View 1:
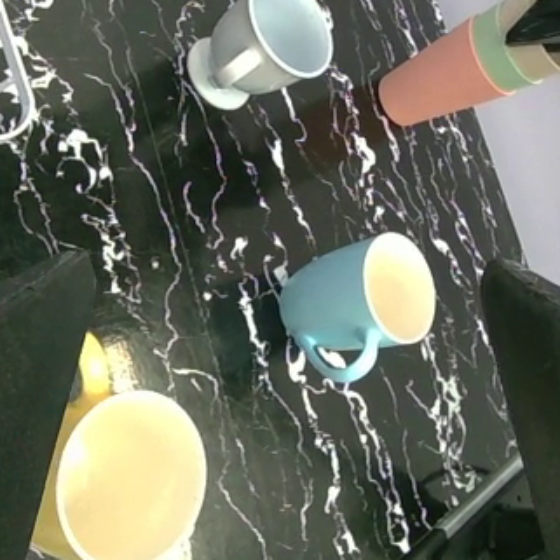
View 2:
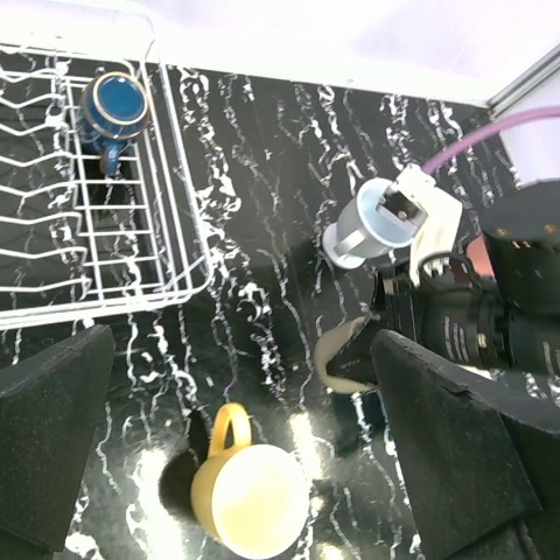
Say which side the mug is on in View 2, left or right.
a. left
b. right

a

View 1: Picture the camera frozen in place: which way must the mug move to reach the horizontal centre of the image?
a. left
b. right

a

